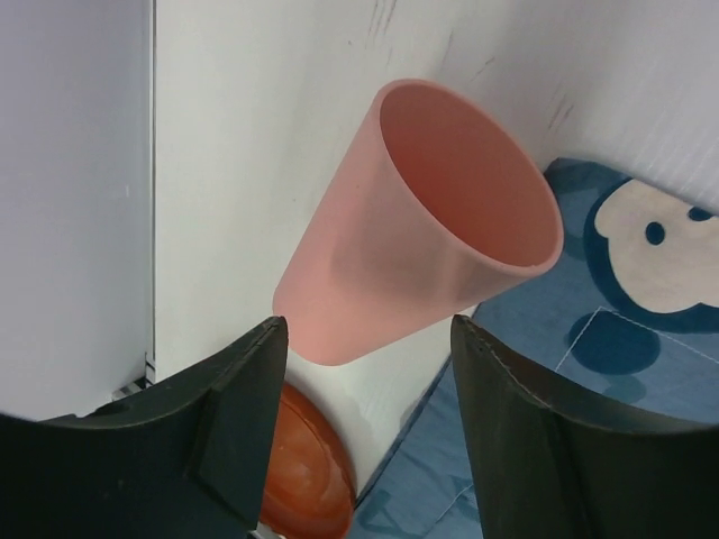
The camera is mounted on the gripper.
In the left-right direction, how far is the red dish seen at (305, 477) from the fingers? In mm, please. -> Probably 52 millimetres to the left.
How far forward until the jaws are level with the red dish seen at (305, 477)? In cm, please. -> The red dish seen at (305, 477) is 2.2 centimetres ahead.
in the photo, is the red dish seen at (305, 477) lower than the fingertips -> Yes.
